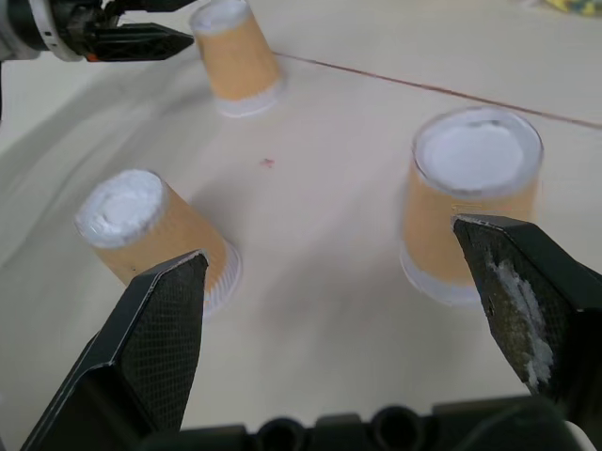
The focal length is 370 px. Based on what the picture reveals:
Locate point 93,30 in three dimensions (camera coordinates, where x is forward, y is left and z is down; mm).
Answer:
(282, 156, -150)

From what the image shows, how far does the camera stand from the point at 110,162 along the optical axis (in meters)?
0.336

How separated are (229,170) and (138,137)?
11.3 centimetres

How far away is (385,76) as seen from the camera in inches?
13.77

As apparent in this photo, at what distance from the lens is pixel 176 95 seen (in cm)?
38.4

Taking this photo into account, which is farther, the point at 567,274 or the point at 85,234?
the point at 85,234

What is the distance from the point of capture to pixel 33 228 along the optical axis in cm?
30.1

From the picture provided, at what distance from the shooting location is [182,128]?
0.348 meters

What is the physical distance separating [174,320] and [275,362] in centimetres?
14.1

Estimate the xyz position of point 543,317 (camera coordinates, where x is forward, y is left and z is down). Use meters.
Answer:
(0.065, -0.044, 0.016)

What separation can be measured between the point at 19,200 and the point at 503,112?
1.231 ft

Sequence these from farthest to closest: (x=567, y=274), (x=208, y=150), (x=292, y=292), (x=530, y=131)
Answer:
1. (x=208, y=150)
2. (x=292, y=292)
3. (x=530, y=131)
4. (x=567, y=274)

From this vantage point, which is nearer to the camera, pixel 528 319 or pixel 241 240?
pixel 528 319

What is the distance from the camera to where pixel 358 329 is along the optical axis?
211mm

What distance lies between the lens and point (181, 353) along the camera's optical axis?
0.080 meters

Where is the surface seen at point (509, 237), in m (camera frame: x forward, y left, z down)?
(0.074, -0.043, 0.002)

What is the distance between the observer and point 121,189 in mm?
190

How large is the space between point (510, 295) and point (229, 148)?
0.277 metres

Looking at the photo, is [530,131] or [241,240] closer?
[530,131]

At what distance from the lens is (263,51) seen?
326 mm

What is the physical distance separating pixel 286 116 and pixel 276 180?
3.06 inches

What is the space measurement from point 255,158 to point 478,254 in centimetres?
24.1

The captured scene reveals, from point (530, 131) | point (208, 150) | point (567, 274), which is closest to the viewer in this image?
point (567, 274)
